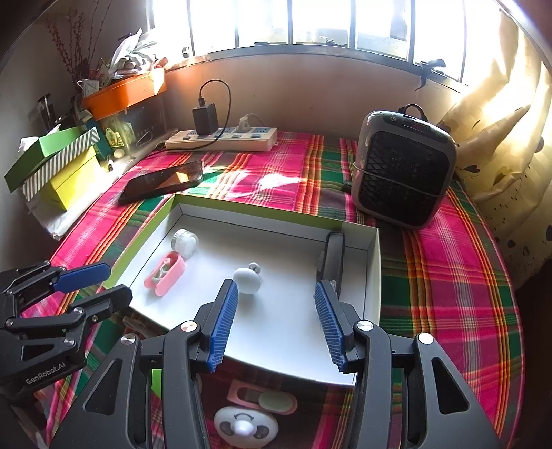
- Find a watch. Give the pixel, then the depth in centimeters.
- This photo doesn't show any watch.
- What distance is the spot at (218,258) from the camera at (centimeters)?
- approximately 21.7 cm
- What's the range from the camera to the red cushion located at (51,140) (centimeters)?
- I don't see any red cushion in this image.
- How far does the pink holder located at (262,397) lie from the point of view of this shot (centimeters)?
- approximately 11.0 cm
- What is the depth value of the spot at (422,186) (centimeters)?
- approximately 18.6 cm
